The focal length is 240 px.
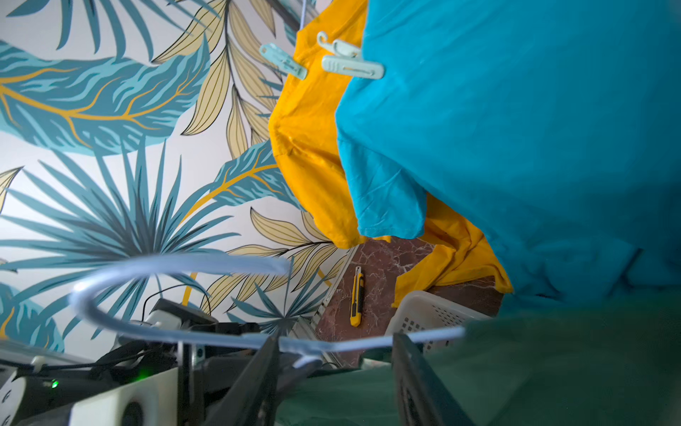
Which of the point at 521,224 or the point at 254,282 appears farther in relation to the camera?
the point at 254,282

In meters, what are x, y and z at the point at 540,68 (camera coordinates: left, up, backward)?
(-0.156, 0.099, -0.180)

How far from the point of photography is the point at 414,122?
24.7 cm

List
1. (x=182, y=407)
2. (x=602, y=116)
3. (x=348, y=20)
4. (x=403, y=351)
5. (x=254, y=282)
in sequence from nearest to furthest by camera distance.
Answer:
(x=403, y=351) < (x=182, y=407) < (x=602, y=116) < (x=348, y=20) < (x=254, y=282)

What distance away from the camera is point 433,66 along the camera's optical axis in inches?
7.97

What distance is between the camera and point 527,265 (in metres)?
0.381

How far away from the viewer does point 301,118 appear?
1.028 ft

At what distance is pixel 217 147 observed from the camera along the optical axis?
24.80 inches

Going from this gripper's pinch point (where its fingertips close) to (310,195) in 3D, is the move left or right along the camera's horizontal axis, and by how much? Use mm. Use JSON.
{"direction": "left", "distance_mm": 40}

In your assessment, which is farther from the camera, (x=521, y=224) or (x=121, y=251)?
(x=121, y=251)

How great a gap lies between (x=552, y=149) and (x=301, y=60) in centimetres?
27.2

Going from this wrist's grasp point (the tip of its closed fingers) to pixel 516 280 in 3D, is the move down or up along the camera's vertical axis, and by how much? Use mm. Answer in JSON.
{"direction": "down", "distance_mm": 55}

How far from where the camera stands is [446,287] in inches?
19.97

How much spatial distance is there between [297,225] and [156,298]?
40.6 cm

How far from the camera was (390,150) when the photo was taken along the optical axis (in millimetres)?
290

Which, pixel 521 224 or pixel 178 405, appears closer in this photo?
pixel 178 405

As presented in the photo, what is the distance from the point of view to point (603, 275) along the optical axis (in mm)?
315

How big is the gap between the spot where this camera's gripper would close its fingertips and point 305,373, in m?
0.094

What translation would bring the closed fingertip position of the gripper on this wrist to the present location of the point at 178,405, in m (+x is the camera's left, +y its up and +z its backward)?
(0.108, -0.076, -0.070)

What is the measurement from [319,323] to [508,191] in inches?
24.56

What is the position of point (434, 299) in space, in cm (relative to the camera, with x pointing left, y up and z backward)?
(-16.9, -14.1, -40.3)

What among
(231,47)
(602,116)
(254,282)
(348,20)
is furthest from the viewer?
(254,282)

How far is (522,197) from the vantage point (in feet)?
0.899

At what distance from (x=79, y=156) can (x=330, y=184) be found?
0.550 metres

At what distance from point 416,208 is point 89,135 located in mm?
676

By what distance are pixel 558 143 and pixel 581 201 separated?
8.2 centimetres

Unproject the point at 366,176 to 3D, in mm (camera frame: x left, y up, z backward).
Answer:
(-43, 42, -323)
